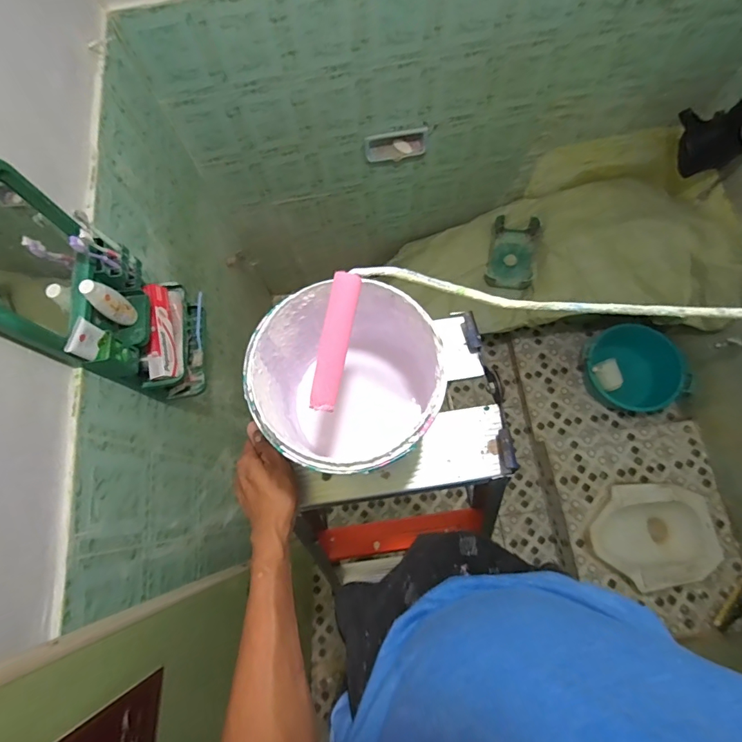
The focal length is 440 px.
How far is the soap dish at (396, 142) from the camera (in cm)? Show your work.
Opposite edges: (364, 152), (426, 140)
True size ~ 22.5 cm
Apparent size = sqrt((426 - 364)**2 + (152 - 140)**2) = 63 px
Distance = focal length * true size / apparent size = 440 * 22.5 / 63 = 157.1 cm
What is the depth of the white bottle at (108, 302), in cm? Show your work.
Opposite edges: (80, 281), (135, 322)
True size ~ 12.7 cm
Apparent size = sqrt((135 - 80)**2 + (322 - 281)**2) = 69 px
Distance = focal length * true size / apparent size = 440 * 12.7 / 69 = 81.0 cm
